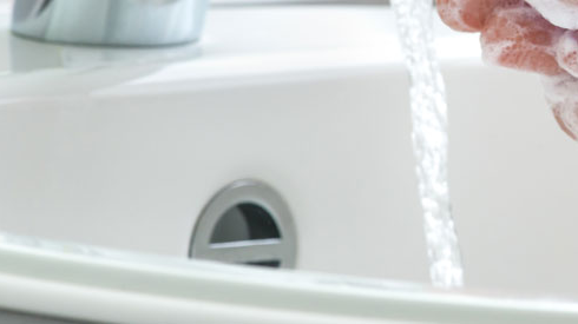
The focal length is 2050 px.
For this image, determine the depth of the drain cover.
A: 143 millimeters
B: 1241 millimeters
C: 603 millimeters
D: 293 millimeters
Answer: C
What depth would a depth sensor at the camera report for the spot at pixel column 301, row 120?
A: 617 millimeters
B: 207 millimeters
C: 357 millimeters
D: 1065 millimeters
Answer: A
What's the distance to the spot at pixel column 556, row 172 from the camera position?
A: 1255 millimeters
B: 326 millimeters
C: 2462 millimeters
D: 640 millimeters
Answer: D
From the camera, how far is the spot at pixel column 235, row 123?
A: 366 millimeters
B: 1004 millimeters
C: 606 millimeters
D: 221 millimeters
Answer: C
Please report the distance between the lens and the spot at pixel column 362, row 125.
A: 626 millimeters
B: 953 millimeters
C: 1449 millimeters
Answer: A
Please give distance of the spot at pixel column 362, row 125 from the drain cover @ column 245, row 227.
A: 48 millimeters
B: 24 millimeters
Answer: A
